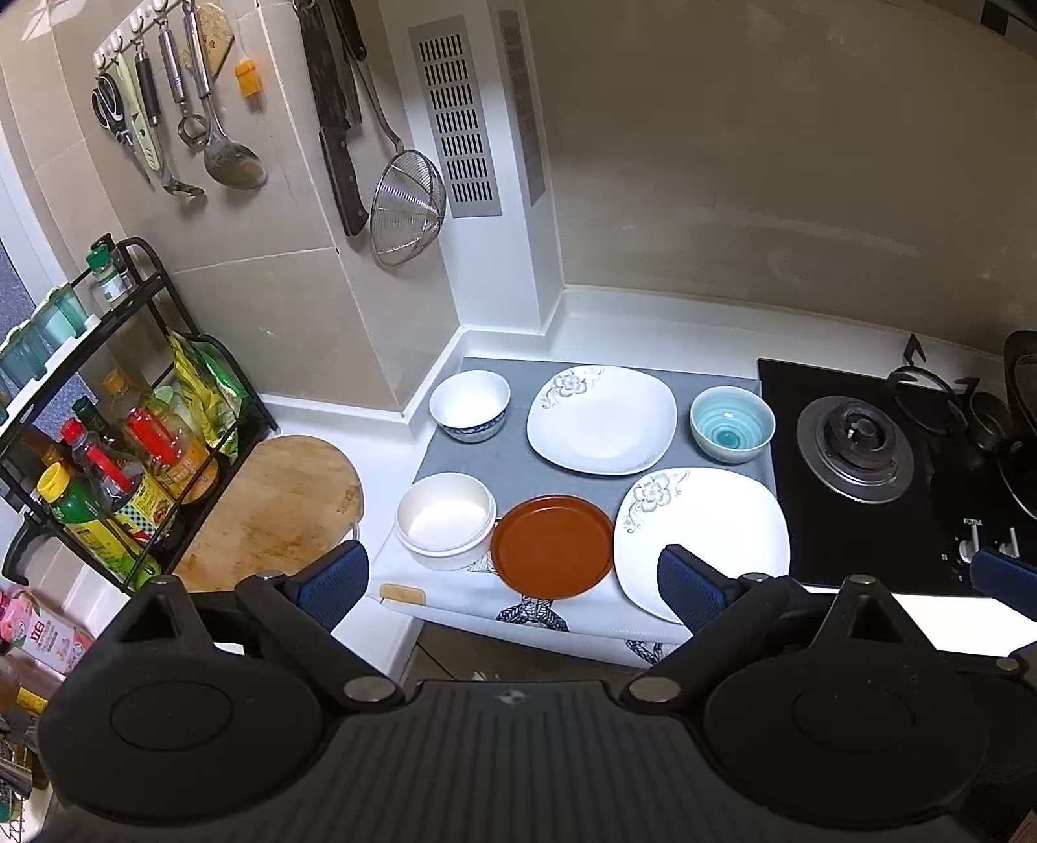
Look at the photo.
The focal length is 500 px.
- What's the depth of the orange plate at (552, 545) in this frame?
- Close to 0.584 meters.
- Report the depth value at the stove at (891, 498).
- I'd estimate 0.543 meters.
- Would you say the orange plate at (552, 545) is wider than 0.3 meters?
- no
